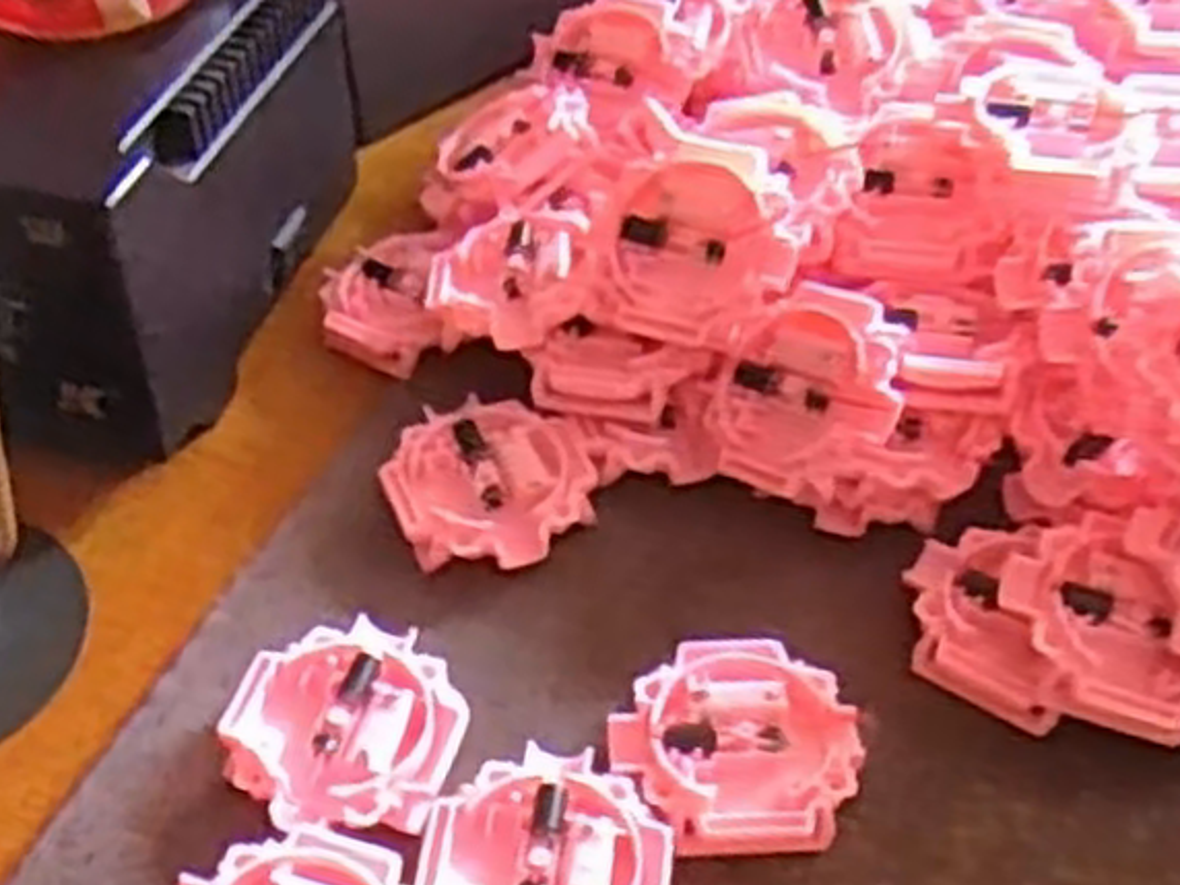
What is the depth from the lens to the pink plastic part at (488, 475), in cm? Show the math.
Edges: (377, 476), (600, 476)
Physical span across the view ≈ 5.8 cm
Span in the image = 600 - 377 = 223 px
Focal length ≈ 1510 px
Distance = focal length × physical span / span in the image = 1510 × 5.8 / 223 = 39.3 cm
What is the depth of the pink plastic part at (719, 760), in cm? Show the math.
Edges: (605, 749), (866, 749)
Physical span across the view ≈ 5.9 cm
Span in the image = 866 - 605 = 261 px
Distance = focal length × physical span / span in the image = 1510 × 5.9 / 261 = 34.1 cm
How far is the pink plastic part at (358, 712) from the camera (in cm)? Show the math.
Edges: (216, 725), (467, 725)
Physical span across the view ≈ 5.8 cm
Span in the image = 467 - 216 = 251 px
Distance = focal length × physical span / span in the image = 1510 × 5.8 / 251 = 34.9 cm
